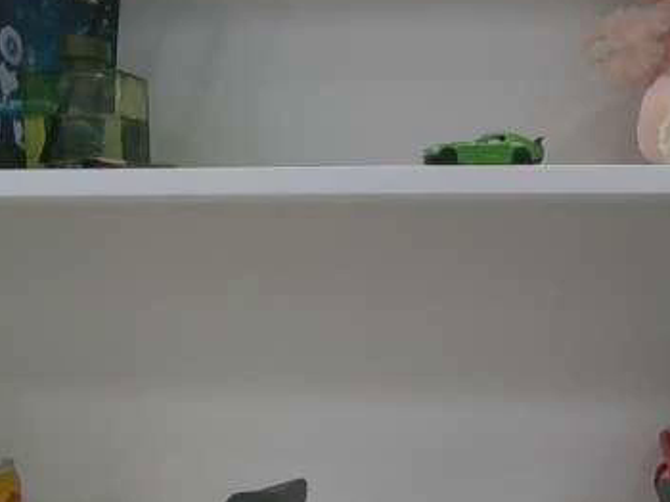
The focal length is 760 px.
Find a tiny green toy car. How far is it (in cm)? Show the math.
Location: (500, 148)
Opposite edges: (429, 148), (542, 148)
Size in the image = 542 - 429 = 113 px
True size ~ 7.6 cm
Depth = focal length * true size / size in the image = 760 * 7.6 / 113 = 51.1 cm
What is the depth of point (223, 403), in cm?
77.3
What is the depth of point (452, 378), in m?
0.75
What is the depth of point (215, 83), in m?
0.73
